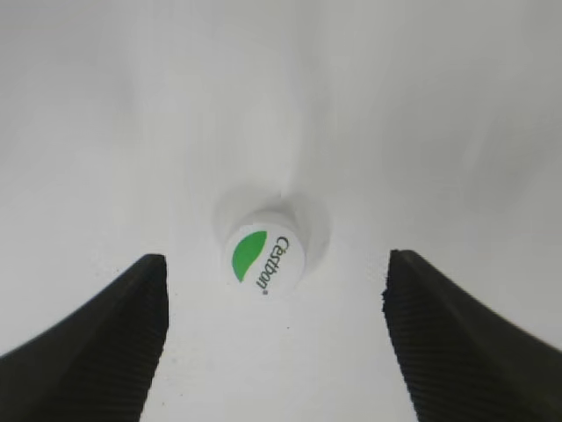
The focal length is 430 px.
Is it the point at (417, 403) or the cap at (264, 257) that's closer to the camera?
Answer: The point at (417, 403).
